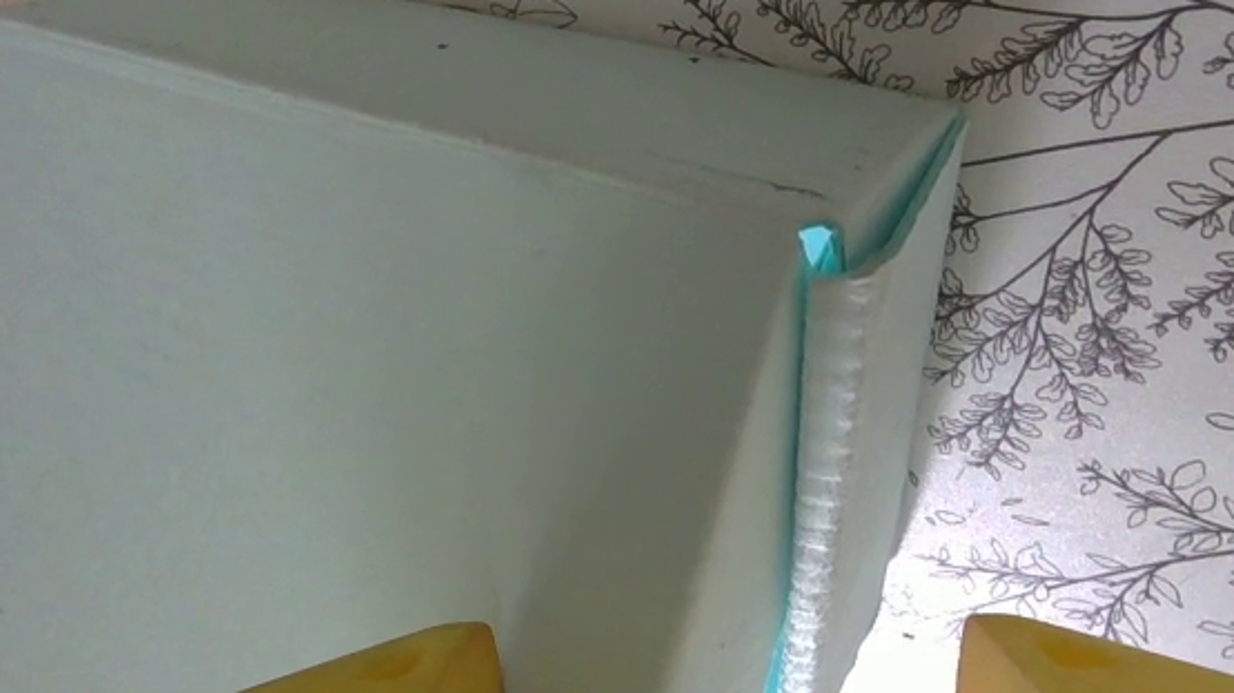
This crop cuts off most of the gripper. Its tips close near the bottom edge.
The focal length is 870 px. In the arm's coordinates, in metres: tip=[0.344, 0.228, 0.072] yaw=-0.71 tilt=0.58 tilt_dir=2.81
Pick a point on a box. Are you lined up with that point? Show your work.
Box: pixel (402, 377)
Spot straight below the gripper: (730, 662)
Gap right in the image: about -0.041 m
Gap up in the image: about 0.023 m
Image right, in the arm's axes = (cos(yaw), sin(yaw)) = (cos(-0.71), sin(-0.71)) = (0.758, -0.652)
Image up, in the arm's axes = (-sin(yaw), cos(yaw)) = (0.652, 0.758)
Move = gap right * image right + gap up * image up = -0.041 * (0.758, -0.652) + 0.023 * (0.652, 0.758) = (-0.016, 0.044) m
Target = tip + move = (0.344, 0.228) + (-0.016, 0.044) = (0.328, 0.272) m
Distance to move = sqrt((-0.016)^2 + 0.044^2) = 0.047 m
Lined up (within 0.02 m)? 0.047 >= 0.02, so no
